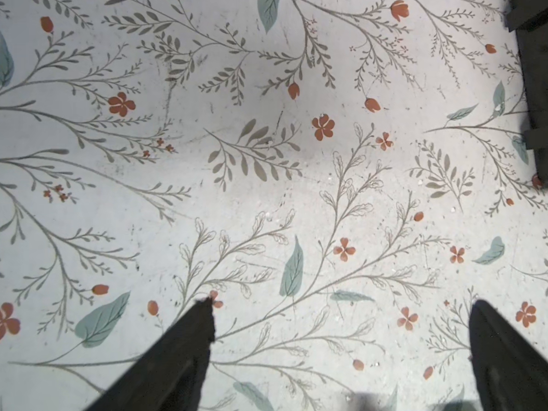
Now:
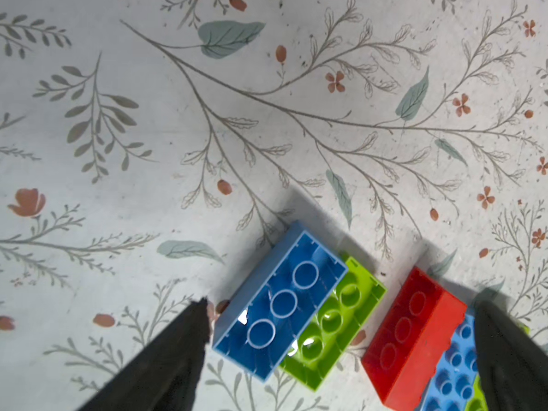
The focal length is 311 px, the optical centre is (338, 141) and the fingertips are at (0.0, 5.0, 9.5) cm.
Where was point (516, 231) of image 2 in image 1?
[455, 333]
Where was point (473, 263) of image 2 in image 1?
[421, 388]
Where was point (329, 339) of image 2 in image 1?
out of view
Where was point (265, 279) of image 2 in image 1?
out of view
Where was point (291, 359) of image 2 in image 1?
out of view
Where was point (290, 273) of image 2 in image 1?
out of view
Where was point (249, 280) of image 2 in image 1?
out of view
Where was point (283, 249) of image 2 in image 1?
out of view
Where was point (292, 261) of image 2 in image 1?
out of view
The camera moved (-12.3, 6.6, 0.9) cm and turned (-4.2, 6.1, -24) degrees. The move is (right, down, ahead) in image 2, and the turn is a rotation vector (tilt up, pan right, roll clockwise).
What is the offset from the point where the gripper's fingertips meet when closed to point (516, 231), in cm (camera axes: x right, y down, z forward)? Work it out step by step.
Match in image 1: (455, 333)
Lens distortion: small
With the camera's turn undone = (455, 333) rotated by (4.2, -6.1, 24) degrees = (338, 322)
Parallax in x = 338 - 516 = -178 px
Pixels from centre = 338 - 338 = 0 px
Depth = (focal length * move right - pixels from centre * move ahead) / parallax = (311 * (-12.3) - 0 * 0.9) / (-178) = (-3825.3 - 0) / (-178) = -3825.3 / (-178) = 21.5 cm
Right of the camera: about 12.3 cm
Down from the camera: about 5.9 cm
From the fingertips = (right, down, depth) - fingertips = (12.3, 5.9, 21.5) - (0.0, 5.0, 9.5) = (12.3, 0.9, 12.0) cm
Would the fingertips close on that exact spot? no
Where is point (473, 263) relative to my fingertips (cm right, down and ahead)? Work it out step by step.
Match in image 1: (421, 388)
Lens distortion: small
With the camera's turn undone = (421, 388) rotated by (4.2, -6.1, 24) degrees = (288, 357)
Parallax in x = 288 - 473 = -185 px
Pixels from centre = 288 - 338 = -50 px
Depth = (focal length * move right - pixels from centre * move ahead) / parallax = (311 * (-12.3) - (-50) * 0.9) / (-185) = (-3825.3 - (-45)) / (-185) = -3780.3 / (-185) = 20.4 cm
Right of the camera: about 8.9 cm
Down from the camera: about 7.5 cm
From the fingertips = (right, down, depth) - fingertips = (8.9, 7.5, 20.4) - (0.0, 5.0, 9.5) = (8.9, 2.5, 10.9) cm
Would the fingertips close on that exact spot? no
